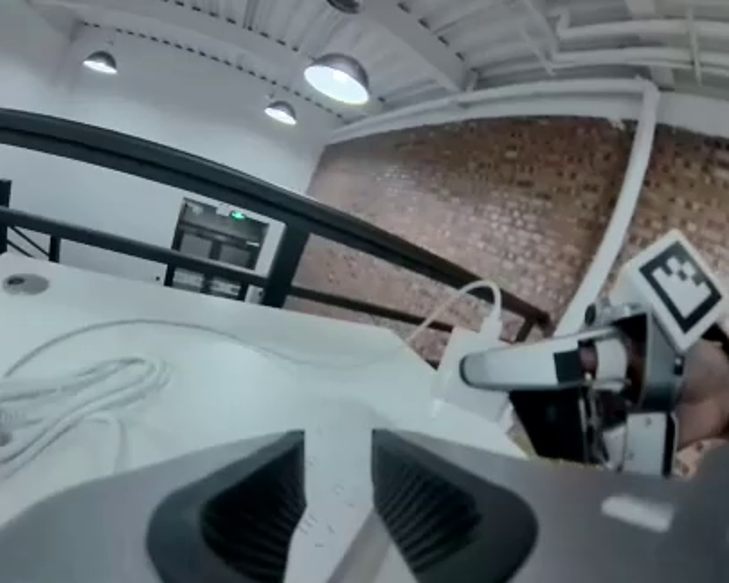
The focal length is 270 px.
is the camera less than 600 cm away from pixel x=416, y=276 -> Yes.
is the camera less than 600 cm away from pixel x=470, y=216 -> Yes.
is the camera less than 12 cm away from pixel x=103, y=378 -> No.
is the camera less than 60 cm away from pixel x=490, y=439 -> Yes.
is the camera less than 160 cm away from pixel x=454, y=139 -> No.
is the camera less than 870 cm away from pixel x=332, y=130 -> Yes.
